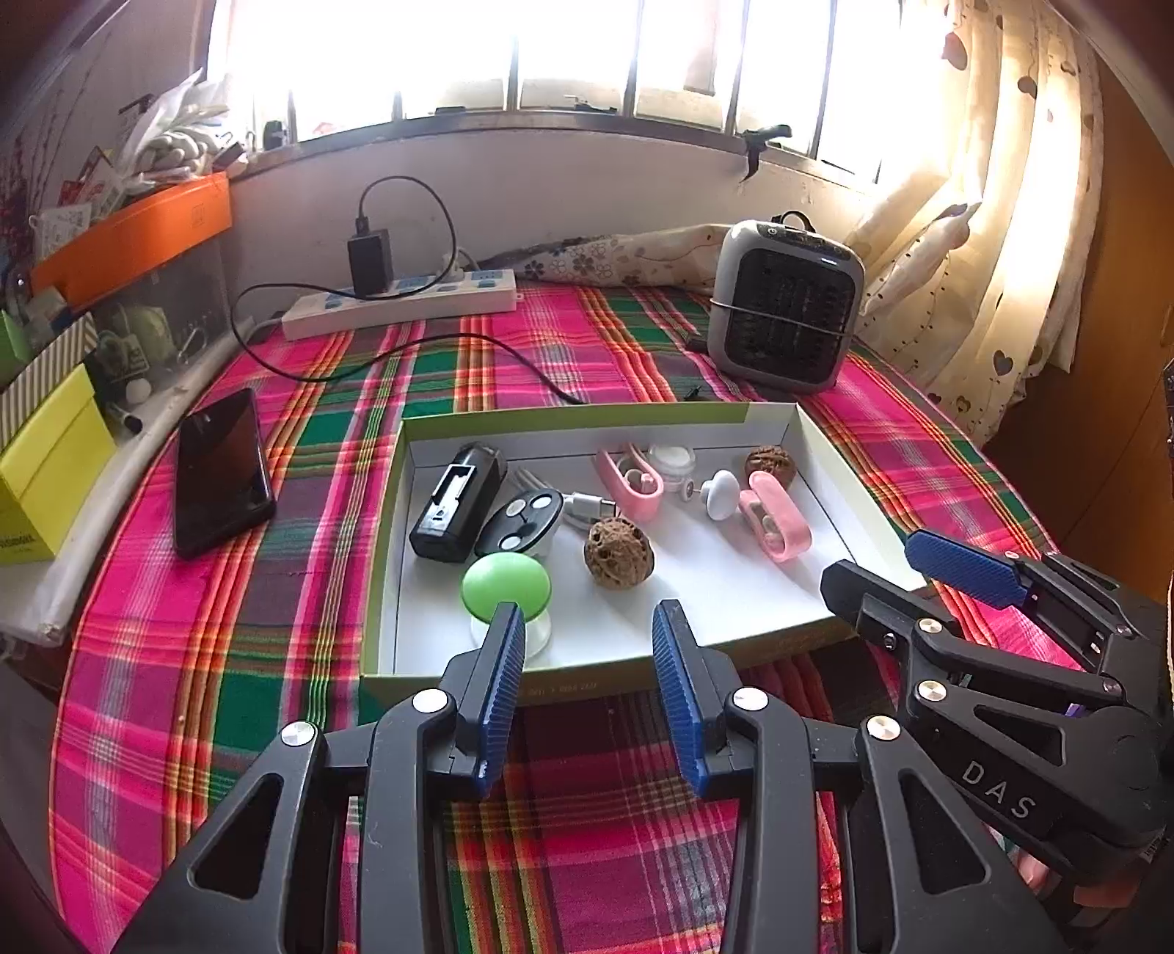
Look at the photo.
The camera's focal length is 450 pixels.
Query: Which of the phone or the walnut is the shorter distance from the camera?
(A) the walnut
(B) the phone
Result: A
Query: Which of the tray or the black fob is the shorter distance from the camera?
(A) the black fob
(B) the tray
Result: A
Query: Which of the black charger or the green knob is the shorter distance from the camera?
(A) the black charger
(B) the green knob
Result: B
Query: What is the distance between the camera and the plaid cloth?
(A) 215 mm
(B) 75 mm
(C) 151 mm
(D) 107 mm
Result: C
